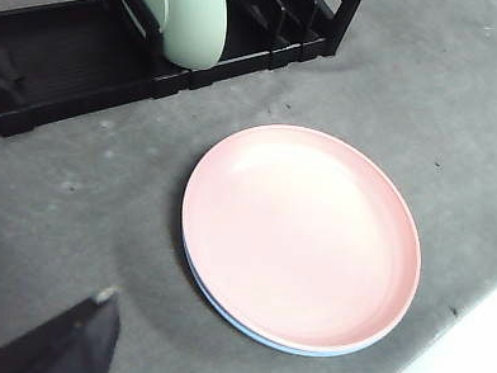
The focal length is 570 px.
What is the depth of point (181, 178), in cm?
48.4
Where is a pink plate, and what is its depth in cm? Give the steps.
Position in the image: (299, 232)
Endpoints: (212, 149), (391, 328)
Apparent size = sqrt((391 - 212)**2 + (328 - 149)**2) = 253 px
Real size ~ 20.0 cm
Depth = focal length * real size / apparent size = 570 * 20.0 / 253 = 45.1 cm
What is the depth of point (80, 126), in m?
0.478
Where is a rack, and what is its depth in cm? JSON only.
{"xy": [3, 74], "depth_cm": 45.8}
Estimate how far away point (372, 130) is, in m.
0.595
